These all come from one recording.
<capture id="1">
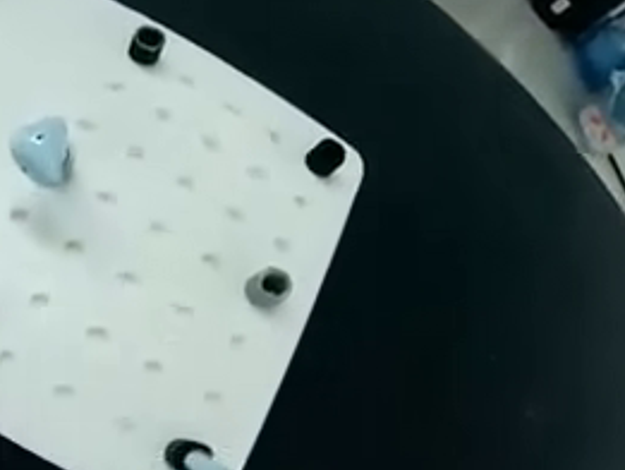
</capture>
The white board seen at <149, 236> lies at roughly 155 mm from the camera.
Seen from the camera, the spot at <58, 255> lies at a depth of 138 mm.
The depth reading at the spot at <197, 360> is 150 mm.
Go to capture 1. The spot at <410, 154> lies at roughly 245 mm from the camera.
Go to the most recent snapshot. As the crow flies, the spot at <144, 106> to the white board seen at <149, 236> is 50 mm.
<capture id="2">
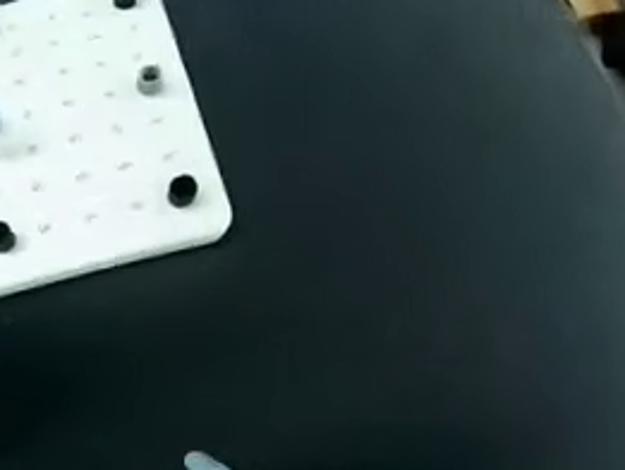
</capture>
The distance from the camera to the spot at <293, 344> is 220 mm.
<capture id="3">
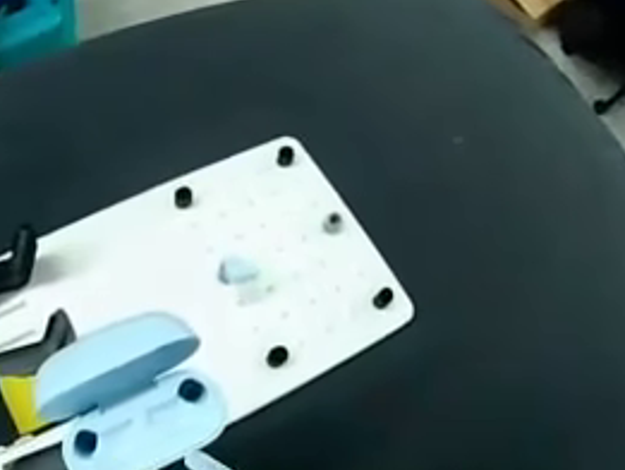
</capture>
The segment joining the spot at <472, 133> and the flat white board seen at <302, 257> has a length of 218 mm.
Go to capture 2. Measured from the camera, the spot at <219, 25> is 263 mm away.
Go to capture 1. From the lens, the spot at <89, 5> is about 173 mm away.
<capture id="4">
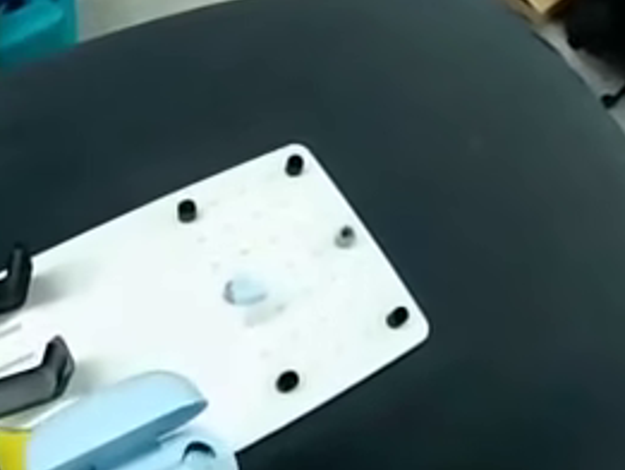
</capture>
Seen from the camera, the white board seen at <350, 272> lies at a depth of 317 mm.
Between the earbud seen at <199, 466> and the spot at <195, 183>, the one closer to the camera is the earbud seen at <199, 466>.
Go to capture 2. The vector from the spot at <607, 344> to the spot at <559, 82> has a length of 198 mm.
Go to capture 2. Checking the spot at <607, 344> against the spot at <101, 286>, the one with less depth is the spot at <101, 286>.
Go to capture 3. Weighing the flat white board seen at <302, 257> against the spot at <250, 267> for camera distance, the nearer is the spot at <250, 267>.
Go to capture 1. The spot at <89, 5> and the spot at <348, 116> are 123 mm apart.
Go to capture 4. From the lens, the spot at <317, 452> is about 268 mm away.
